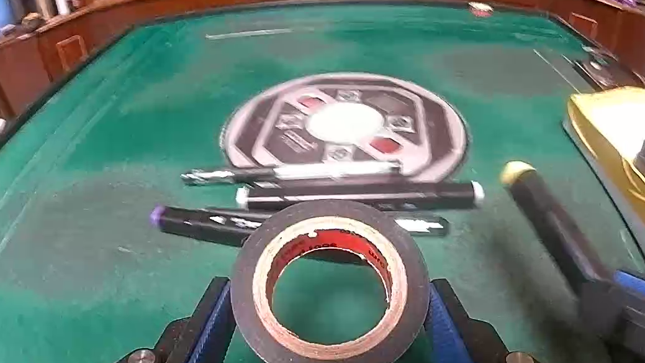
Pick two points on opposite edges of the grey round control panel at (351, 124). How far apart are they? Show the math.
True span ~ 19.9 cm
Endpoints: (232, 115), (467, 133)
Apparent span = sqrt((467 - 232)**2 + (133 - 115)**2) = 236 px
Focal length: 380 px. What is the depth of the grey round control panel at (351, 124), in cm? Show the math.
Depth = focal length * true span / apparent span = 380 * 19.9 / 236 = 32.0 cm
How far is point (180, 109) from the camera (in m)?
0.342
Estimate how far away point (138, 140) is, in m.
0.305
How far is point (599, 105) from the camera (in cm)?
26.4
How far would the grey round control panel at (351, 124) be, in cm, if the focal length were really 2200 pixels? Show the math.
Depth = focal length * true span / apparent span = 2200 * 19.9 / 236 = 185.5 cm
